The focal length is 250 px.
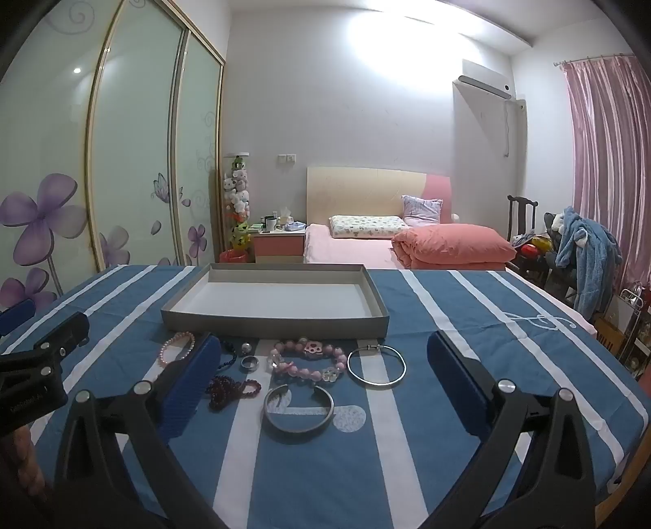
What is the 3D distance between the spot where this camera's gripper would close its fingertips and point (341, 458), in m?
0.128

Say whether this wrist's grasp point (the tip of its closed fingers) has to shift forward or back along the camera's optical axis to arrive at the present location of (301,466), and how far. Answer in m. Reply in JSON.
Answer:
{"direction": "forward", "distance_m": 0.024}

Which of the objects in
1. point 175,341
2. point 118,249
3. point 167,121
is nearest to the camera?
point 175,341

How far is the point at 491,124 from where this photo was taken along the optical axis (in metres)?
2.086

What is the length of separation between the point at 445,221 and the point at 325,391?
2519 mm

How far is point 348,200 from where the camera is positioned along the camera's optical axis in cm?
228.3

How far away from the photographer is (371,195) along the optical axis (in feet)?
7.457

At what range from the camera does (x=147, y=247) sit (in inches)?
47.72

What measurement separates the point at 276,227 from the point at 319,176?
2.039 ft

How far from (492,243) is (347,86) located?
1.939 metres

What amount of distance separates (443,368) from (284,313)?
0.314m

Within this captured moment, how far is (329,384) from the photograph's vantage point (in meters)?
0.247

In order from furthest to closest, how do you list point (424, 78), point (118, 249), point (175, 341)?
1. point (424, 78)
2. point (118, 249)
3. point (175, 341)

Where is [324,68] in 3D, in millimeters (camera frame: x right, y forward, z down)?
(-3, 1901, -1942)

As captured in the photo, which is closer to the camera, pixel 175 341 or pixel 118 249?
pixel 175 341

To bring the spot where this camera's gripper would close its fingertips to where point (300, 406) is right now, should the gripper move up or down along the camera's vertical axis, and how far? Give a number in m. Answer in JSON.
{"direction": "down", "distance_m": 0.102}

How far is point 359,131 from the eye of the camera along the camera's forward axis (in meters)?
2.143

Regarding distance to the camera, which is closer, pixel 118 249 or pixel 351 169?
pixel 118 249

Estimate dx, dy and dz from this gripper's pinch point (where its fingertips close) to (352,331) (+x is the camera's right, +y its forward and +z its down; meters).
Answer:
(0.036, 0.187, 0.050)

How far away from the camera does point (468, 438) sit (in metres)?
0.161

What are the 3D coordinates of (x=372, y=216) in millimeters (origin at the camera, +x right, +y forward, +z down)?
(455, 2334, -468)

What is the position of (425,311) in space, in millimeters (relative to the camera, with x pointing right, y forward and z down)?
(169, 388, 78)

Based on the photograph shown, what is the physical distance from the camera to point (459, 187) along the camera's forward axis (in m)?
2.334

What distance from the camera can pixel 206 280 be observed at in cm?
47.1

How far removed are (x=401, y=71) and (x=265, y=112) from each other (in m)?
1.475

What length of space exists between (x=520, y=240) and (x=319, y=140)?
7.083ft

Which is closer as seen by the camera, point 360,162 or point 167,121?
point 167,121
